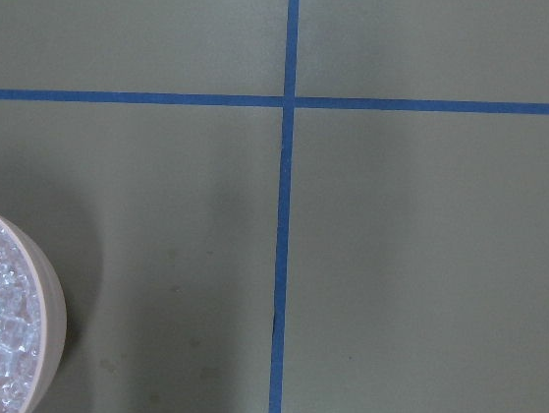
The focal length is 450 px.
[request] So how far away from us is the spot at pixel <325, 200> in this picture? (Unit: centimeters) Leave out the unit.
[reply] 40.0
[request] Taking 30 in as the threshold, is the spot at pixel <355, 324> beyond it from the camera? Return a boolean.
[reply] False
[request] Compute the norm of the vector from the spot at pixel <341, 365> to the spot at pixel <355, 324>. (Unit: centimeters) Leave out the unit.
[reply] 3.6
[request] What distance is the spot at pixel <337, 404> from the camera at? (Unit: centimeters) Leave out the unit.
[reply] 37.6
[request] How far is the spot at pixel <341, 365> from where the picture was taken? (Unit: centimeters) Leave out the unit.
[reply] 38.0
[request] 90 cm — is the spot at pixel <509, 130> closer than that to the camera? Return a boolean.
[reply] True
